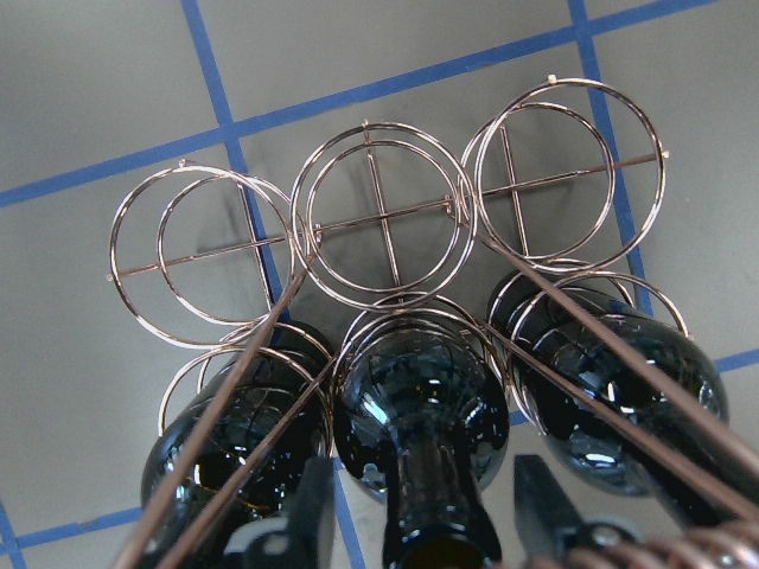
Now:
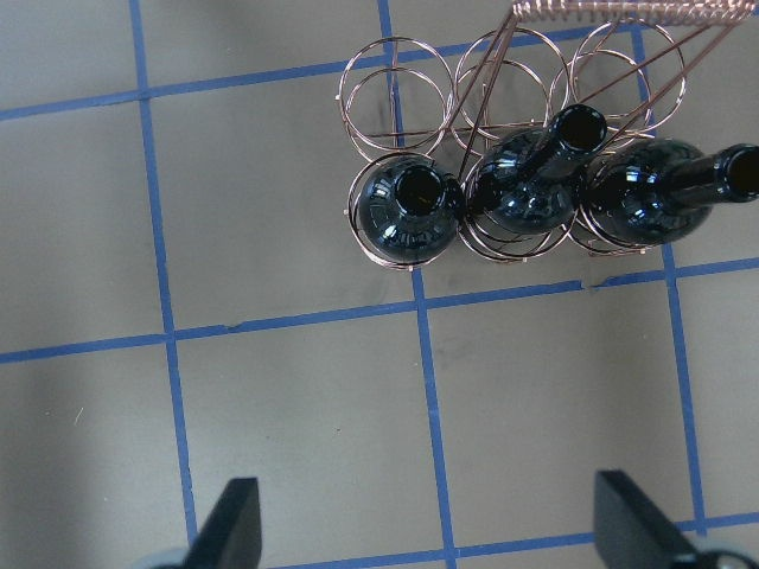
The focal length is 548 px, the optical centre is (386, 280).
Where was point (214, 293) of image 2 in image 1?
[54, 485]
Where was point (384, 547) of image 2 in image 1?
out of view
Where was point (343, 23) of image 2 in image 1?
[152, 87]
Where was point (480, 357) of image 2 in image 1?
hidden
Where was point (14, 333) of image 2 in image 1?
out of view
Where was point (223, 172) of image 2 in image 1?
[29, 326]
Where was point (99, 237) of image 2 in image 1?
out of view
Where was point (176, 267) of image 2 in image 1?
out of view
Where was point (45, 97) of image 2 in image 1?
out of view
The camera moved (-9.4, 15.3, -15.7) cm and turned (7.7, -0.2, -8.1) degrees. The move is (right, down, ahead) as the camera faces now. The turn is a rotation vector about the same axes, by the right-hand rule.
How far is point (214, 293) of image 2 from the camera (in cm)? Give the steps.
Same point in image 1: (54, 485)
Lens distortion: small
Without the rotation = (54, 485) rotated by (-7.7, 0.2, 8.1) degrees = (6, 520)
Shift in y = 520 - 293 = 227 px
Pixels from centre = 520 - 280 = 240 px
Depth = (focal length * move down - pixels from centre * move ahead) / shift = (548 * 15.3 - 240 * (-15.7)) / 227 = (8384.4 - (-3768)) / 227 = 12152.4 / 227 = 53.5 cm
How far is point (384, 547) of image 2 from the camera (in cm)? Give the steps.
Same point in image 1: out of view, so can't triangulate
Estimated depth: about 52.6 cm
